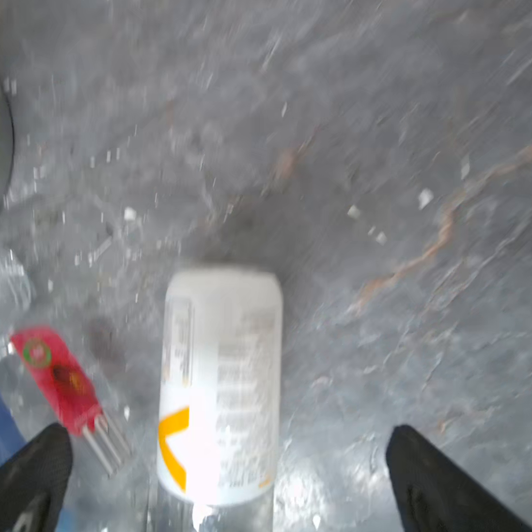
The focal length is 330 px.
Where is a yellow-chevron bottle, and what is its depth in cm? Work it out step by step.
Position in the image: (222, 390)
Edge pixels: (159, 401), (279, 411)
Span in the image = √((279 - 159)² + (411 - 401)²) = 120 px
Real span ≈ 6.2 cm
Distance = focal length × real span / span in the image = 330 × 6.2 / 120 = 17.1 cm
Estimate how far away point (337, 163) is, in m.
0.229
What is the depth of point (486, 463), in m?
0.197
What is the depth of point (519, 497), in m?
0.193
